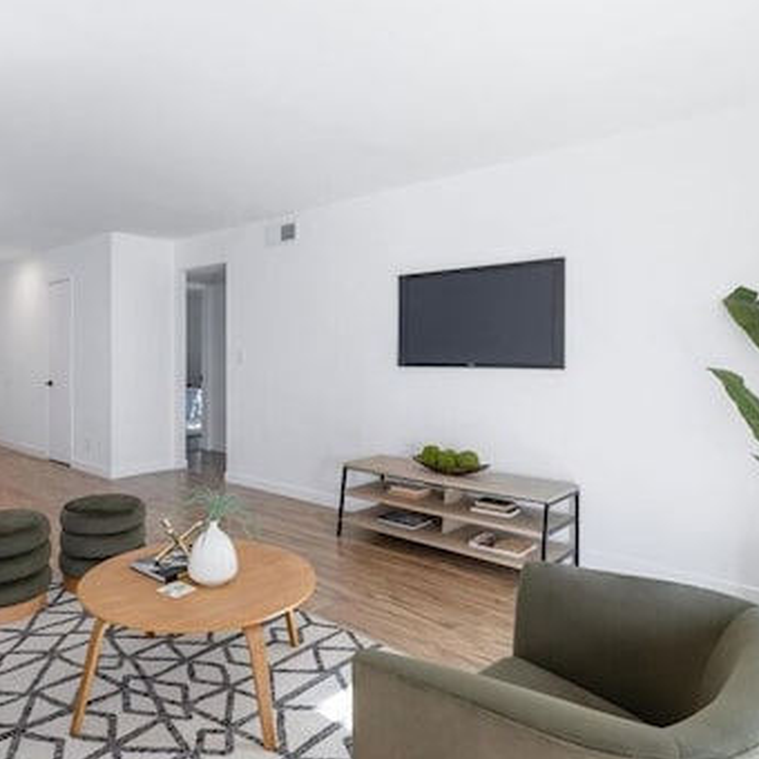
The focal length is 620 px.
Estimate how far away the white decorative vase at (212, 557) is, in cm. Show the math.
Edge pixels: (212, 520), (212, 587)
True size: about 24.0 cm
Apparent size = 587 - 520 = 67 px
Distance = focal length * true size / apparent size = 620 * 24.0 / 67 = 222.1 cm
